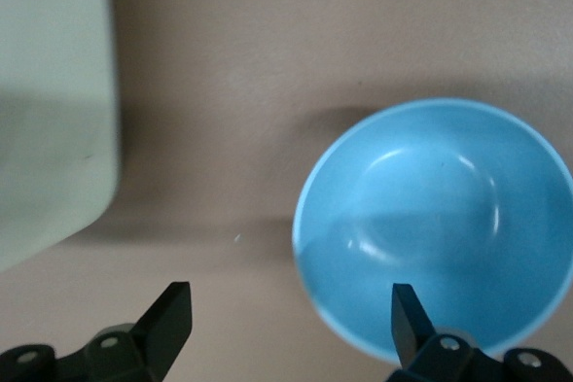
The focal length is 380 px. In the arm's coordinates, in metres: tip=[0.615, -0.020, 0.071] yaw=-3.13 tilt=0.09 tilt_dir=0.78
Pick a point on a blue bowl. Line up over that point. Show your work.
Blue bowl: at (442, 196)
Where the gripper would land: (296, 286)
Offset right in the image ≈ 0.081 m
Offset up in the image ≈ 0.034 m
Image right, in the arm's axes = (cos(yaw), sin(yaw)) = (cos(-3.13), sin(-3.13)) = (-1.000, -0.012)
Image up, in the arm's axes = (-sin(yaw), cos(yaw)) = (0.012, -1.000)
Move = offset right × image right + offset up × image up = 0.081 × (-1.000, -0.012) + 0.034 × (0.012, -1.000) = (-0.081, -0.035) m
Goal = tip + move = (0.615, -0.020) + (-0.081, -0.035) = (0.534, -0.055) m
Length of the move = √((-0.081)² + (-0.035)²) = 0.088 m
Lined up before the move (within 0.02 m)? 0.088 ≥ 0.02, so no
